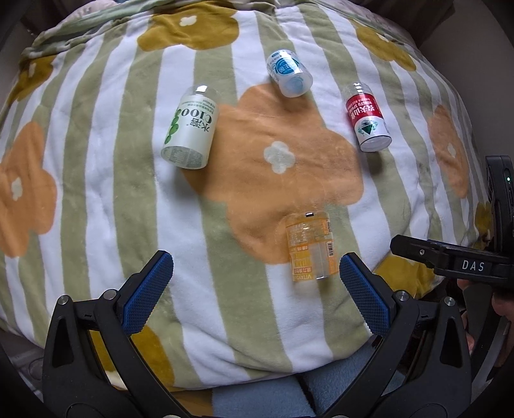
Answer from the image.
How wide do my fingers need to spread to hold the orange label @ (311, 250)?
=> 0.052m
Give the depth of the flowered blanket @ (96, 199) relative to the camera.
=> 0.236m
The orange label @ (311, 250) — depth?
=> 0.212m
